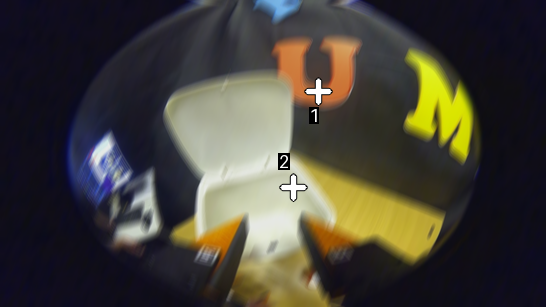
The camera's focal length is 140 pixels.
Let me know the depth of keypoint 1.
It's 41.3cm away.
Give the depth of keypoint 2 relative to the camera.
It's about 29.3cm away.
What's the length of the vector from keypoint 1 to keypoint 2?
Just about 37.4cm.
